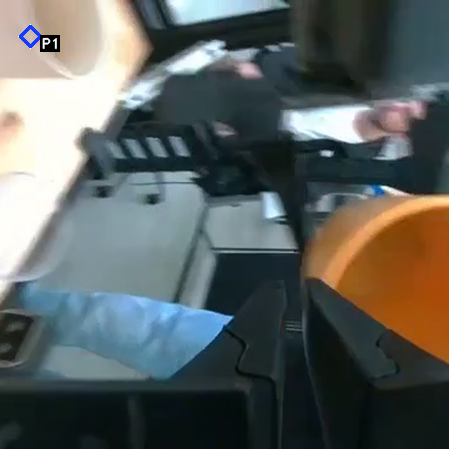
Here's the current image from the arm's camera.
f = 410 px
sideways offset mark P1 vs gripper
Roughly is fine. 0.15 m left
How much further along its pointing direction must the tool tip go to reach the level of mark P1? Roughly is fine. 0.18 m
